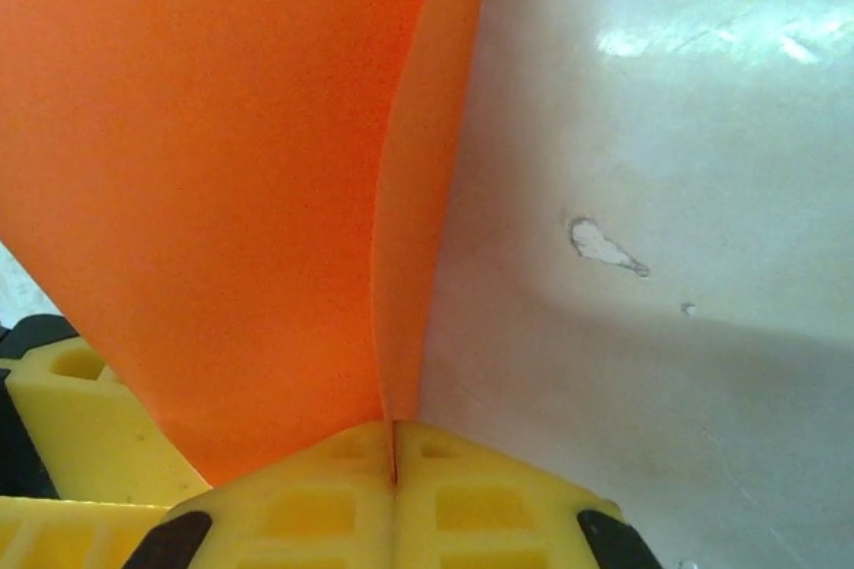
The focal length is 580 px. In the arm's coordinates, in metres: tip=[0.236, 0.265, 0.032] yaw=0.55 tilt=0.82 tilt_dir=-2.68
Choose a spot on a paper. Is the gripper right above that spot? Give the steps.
Paper: at (212, 168)
Going straight down, the gripper lands at: (478, 390)
Offset right in the picture ≈ -0.044 m
Offset up in the picture ≈ 0.039 m
Picture right, in the arm's axes = (cos(yaw), sin(yaw)) = (cos(0.55), sin(0.55)) = (0.853, 0.523)
Picture up, in the arm's axes = (-sin(yaw), cos(yaw)) = (-0.523, 0.853)
Move = offset right × picture right + offset up × picture up = -0.044 × (0.853, 0.523) + 0.039 × (-0.523, 0.853) = (-0.058, 0.010) m
New position = tip + move = (0.236, 0.265) + (-0.058, 0.010) = (0.178, 0.275) m
Distance to move = √((-0.058)² + 0.010²) = 0.059 m
Lined up (within 0.02 m)? 0.059 ≥ 0.02, so no
